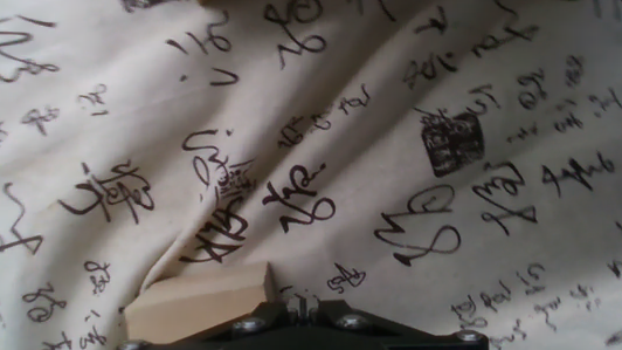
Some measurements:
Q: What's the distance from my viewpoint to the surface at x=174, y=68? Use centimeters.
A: 28.6 cm
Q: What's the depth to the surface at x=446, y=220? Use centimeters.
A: 31.1 cm
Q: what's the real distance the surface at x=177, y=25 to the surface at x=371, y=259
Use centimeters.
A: 16.9 cm
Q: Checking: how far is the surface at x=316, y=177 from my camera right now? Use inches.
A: 11.8 in
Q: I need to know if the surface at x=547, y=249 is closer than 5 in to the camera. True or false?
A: false
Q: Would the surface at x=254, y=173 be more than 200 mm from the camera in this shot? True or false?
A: true
